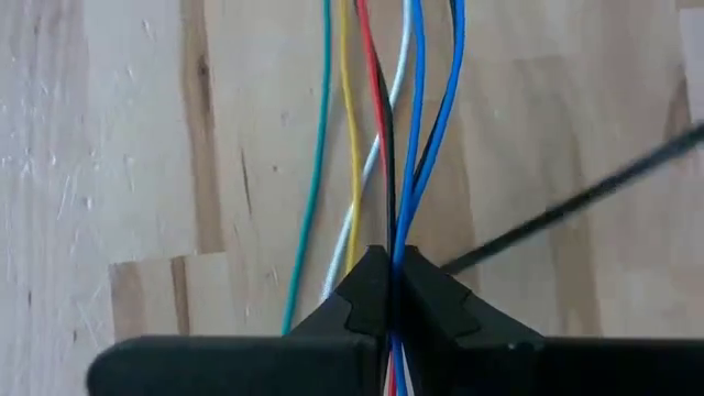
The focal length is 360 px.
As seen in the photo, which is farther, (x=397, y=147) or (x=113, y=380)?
(x=397, y=147)

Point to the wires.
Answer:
(391, 259)

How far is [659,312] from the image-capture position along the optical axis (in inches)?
5.19

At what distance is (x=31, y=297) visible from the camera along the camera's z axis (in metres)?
0.126

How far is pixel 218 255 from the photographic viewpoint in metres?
0.129

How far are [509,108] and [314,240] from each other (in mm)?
88

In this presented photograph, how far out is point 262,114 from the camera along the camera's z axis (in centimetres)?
13.0

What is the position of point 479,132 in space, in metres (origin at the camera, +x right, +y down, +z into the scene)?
(0.046, -0.025, 0.132)

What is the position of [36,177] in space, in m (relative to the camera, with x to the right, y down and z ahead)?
(-0.115, -0.008, 0.127)

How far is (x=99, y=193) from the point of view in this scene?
0.419 ft

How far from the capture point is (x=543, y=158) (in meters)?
0.132

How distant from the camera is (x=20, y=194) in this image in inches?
5.00

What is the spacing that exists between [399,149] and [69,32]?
0.128 meters

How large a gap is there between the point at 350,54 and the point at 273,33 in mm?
29

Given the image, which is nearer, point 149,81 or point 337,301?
point 337,301

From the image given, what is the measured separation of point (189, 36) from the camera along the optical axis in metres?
0.130

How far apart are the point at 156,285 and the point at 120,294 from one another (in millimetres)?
13
